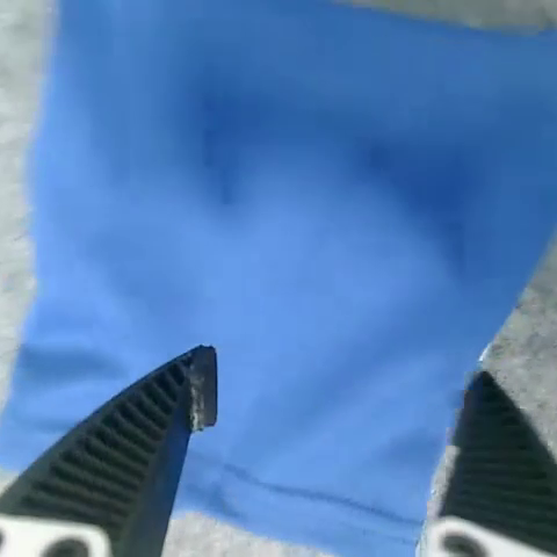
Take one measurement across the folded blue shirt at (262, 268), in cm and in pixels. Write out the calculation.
Physical size ≈ 16.7 cm
Edge pixels: (32, 236), (514, 303)
Size in the image = sqrt((514 - 32)^2 + (303 - 236)^2) = 487 px
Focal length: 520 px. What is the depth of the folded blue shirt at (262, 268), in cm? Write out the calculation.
Depth = focal length * physical size / size in the image = 520 * 16.7 / 487 = 17.8 cm
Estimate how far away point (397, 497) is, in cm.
19.8
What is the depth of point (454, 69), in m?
0.153
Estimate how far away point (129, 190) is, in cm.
17.9
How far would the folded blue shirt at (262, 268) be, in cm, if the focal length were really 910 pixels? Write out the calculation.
Depth = focal length * physical size / size in the image = 910 * 16.7 / 487 = 31.2 cm
